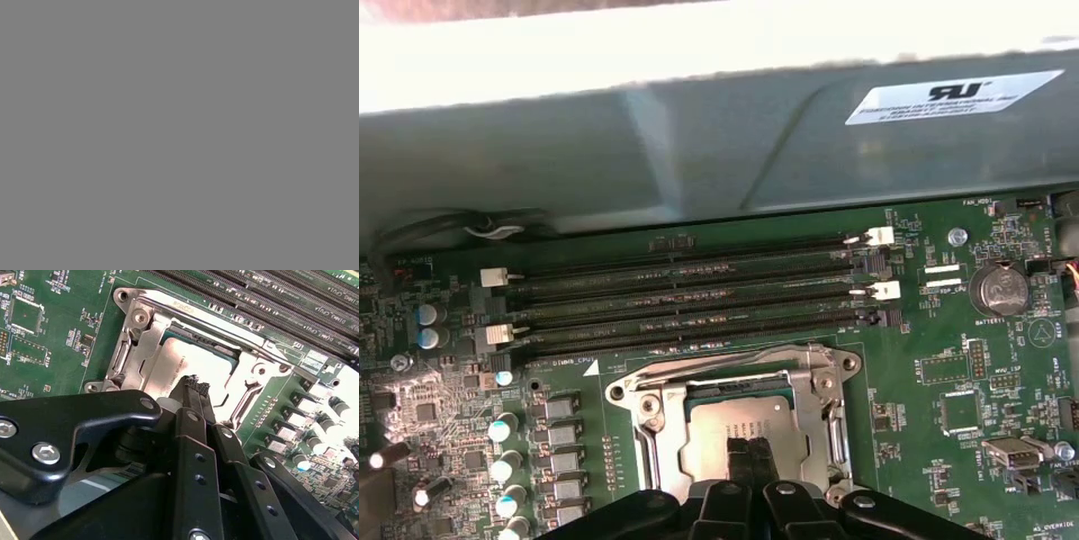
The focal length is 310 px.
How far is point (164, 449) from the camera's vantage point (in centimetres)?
11.0

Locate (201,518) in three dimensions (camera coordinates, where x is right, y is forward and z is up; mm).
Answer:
(5, 70, -26)

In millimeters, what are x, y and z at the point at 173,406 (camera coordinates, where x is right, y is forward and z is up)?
(-3, 136, -1)

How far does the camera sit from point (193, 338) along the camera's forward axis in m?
0.16

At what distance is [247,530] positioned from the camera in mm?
82

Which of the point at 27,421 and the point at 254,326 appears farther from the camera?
the point at 254,326

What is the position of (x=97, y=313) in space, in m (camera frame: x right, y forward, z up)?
(-0.043, 0.162, 0.049)

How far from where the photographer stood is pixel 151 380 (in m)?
0.17

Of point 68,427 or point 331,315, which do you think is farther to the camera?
point 331,315

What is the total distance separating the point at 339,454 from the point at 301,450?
0.083ft

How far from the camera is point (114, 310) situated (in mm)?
161

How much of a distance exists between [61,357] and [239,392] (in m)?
0.10

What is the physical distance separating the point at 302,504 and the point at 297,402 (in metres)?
0.09

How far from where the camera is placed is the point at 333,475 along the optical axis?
0.686 ft

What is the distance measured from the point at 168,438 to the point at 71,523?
5.5 centimetres

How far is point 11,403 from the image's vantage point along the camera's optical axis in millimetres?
81

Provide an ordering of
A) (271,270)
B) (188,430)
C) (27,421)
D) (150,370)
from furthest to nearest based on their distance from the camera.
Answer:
(150,370) > (271,270) > (188,430) > (27,421)

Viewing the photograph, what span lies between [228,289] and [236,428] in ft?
0.26

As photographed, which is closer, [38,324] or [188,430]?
[188,430]

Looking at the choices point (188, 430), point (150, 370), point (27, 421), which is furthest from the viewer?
point (150, 370)

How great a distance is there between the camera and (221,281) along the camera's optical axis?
0.496ft

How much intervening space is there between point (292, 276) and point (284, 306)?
0.01m

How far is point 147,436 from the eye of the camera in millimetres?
110
